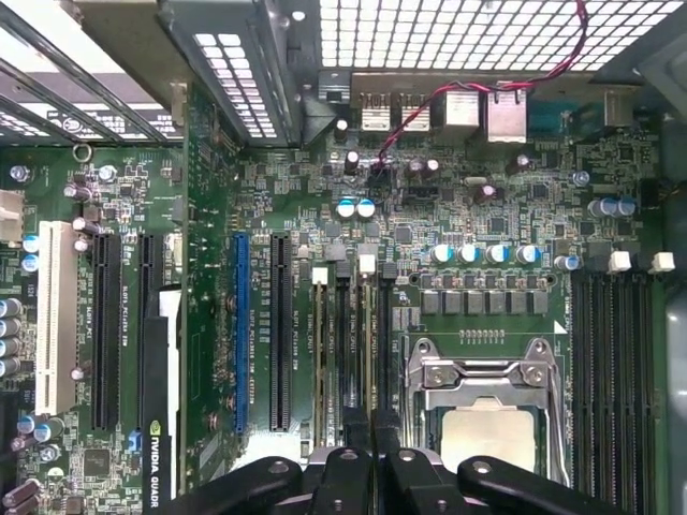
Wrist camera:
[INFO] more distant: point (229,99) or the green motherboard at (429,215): the green motherboard at (429,215)
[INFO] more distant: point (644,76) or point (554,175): point (554,175)
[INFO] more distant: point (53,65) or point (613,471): point (613,471)
